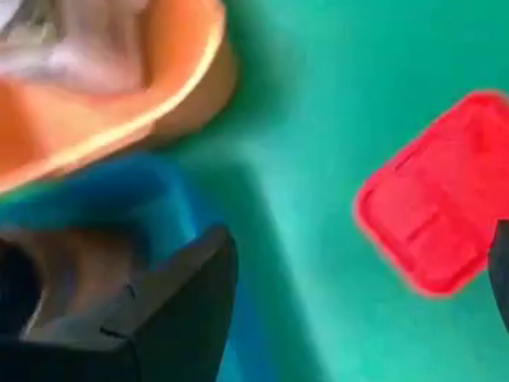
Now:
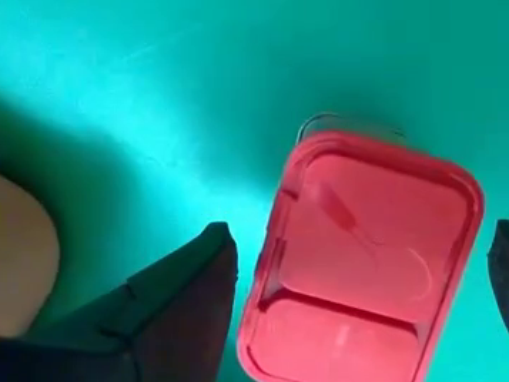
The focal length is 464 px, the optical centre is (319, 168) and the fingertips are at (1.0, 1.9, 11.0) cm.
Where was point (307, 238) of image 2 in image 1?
[444, 148]
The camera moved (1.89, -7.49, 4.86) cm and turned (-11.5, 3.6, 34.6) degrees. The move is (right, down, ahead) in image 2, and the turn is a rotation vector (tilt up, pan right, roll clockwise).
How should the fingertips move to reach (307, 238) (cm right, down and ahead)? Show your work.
Match in image 1: (444, 148)
Lens distortion: small
With the camera's turn undone = (444, 148) rotated by (11.5, -3.6, -34.6) degrees = (357, -3)
Parallax in y = -3 - 238 = -241 px
Pixels from centre = -3 - 168 = -171 px
Depth = (focal length · move down - pixels from centre · move ahead) / parallax = (464 · (-7.49) - (-171) · 4.86) / (-241) = (-3475.36 - (-831.06)) / (-241) = -2644.3 / (-241) = 11.0 cm
Right of the camera = (x - centre x) · depth / focal length = (307 - 319) · 11.0 / 464 = -0.3 cm
Down from the camera = (y - centre y) · depth / focal length = (238 - 168) · 11.0 / 464 = 1.7 cm
Offset = (right, down, depth) - fingertips = (-0.3, 1.7, 11.0) - (1.0, 1.9, 11.0) = (-1.3, -0.2, 0.0) cm
Between the fingers? yes
